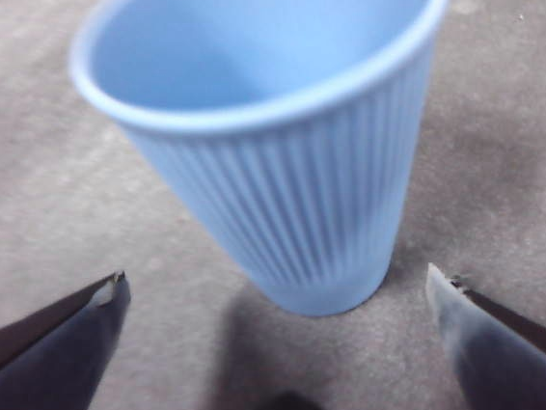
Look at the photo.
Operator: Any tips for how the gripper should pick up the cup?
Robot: Squeeze its sides gently and keep it upright.
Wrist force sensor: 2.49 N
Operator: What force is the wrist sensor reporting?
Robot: The wrist force sensor is reporting 2.49 N.
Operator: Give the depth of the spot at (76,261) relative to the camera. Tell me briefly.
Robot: Roughly 7.9 inches from the viewpoint.
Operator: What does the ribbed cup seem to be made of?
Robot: It seems to be made of thin plastic.
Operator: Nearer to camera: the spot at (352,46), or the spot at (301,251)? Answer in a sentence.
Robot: The spot at (301,251) is nearer the lens.
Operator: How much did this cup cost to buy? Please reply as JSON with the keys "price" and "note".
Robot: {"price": null, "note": "The photo can't show what the cup cost."}
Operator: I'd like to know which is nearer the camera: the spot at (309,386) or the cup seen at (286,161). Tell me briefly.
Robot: the cup seen at (286,161)
